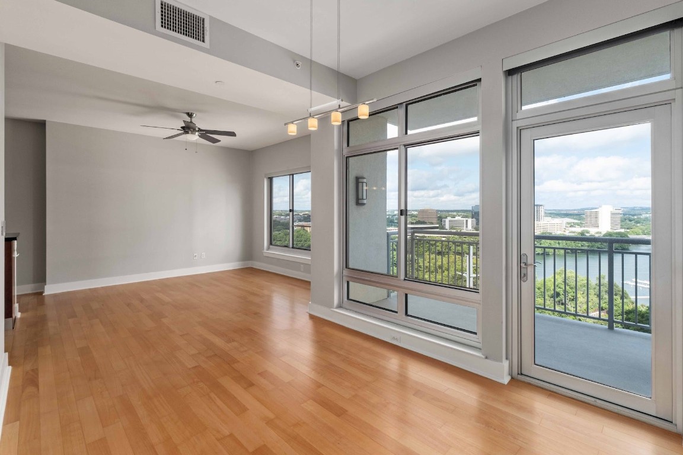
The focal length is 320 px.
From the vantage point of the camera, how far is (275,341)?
3.49m

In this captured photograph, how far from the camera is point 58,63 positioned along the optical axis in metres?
3.32

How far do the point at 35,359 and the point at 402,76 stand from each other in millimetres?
4647

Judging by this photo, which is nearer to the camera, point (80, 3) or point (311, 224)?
point (80, 3)

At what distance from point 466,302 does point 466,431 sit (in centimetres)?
123

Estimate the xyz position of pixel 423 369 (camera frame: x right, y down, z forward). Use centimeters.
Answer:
(75, 129, 289)

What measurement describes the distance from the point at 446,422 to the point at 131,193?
22.3 ft

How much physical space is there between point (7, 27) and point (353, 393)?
373cm

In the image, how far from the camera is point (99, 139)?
596cm

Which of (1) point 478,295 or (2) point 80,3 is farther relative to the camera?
(1) point 478,295

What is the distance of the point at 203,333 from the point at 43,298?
3.57 meters

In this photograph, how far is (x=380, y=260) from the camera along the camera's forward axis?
12.7ft

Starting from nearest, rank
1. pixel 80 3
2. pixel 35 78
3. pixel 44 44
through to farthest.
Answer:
pixel 80 3
pixel 44 44
pixel 35 78

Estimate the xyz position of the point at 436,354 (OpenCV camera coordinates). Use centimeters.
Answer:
(92, 124, 310)

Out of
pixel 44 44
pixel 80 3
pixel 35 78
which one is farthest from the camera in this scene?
pixel 35 78

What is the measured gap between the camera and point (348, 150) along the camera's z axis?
4098mm

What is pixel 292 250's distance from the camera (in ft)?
23.9

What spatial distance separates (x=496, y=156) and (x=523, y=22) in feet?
3.57

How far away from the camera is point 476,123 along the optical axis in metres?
2.94

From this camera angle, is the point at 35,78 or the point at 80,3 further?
the point at 35,78

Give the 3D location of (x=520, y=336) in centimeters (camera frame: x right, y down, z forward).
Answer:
(155, 94, 275)

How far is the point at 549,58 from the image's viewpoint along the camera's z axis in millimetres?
2568

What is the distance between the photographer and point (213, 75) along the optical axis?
315 centimetres
